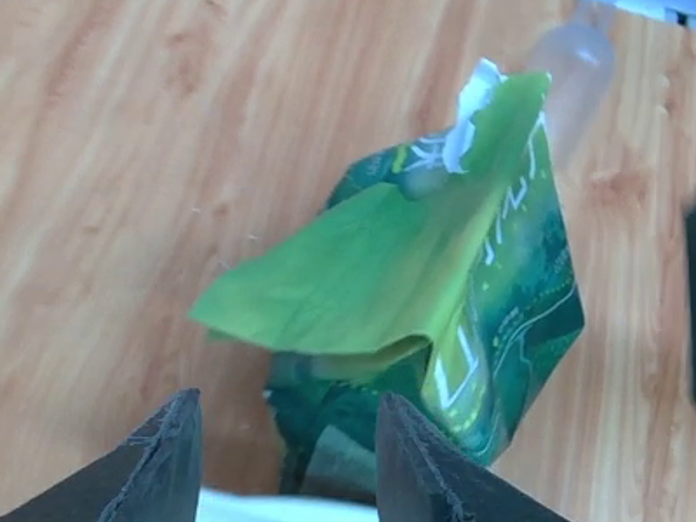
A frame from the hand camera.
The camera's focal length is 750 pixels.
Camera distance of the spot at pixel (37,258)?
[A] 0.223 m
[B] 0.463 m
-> B
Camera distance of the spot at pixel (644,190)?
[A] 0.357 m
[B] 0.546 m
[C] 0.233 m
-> B
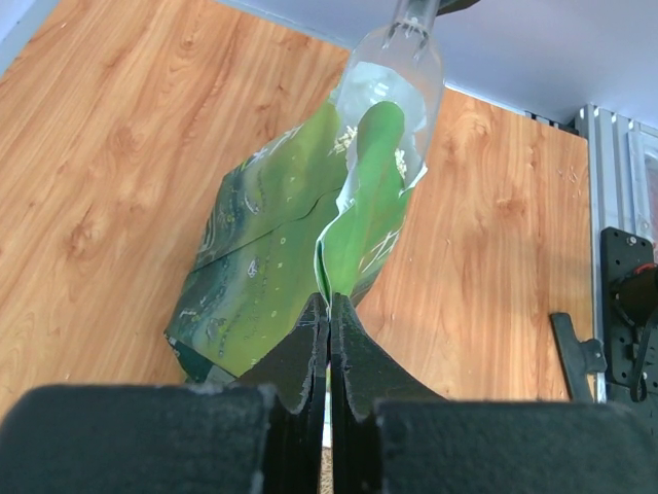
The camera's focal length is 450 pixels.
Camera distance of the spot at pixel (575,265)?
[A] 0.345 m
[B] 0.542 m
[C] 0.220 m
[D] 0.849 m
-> B
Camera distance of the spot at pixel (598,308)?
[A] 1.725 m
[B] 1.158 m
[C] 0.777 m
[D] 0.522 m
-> D
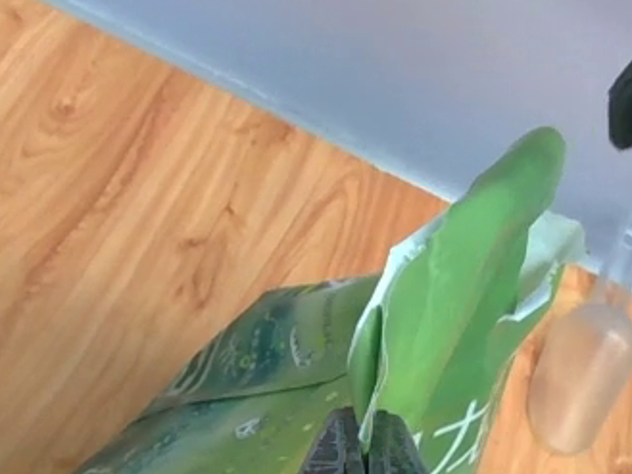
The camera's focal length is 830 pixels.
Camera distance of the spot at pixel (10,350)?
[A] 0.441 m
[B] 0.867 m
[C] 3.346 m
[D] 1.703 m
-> A
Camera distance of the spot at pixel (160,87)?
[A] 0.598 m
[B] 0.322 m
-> A
